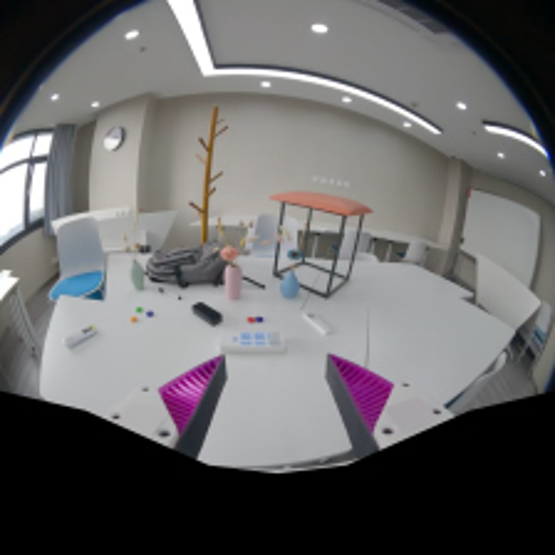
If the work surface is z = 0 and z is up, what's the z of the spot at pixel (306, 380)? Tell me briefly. Its height is 0 millimeters.
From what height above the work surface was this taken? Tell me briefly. It's 503 millimeters up.
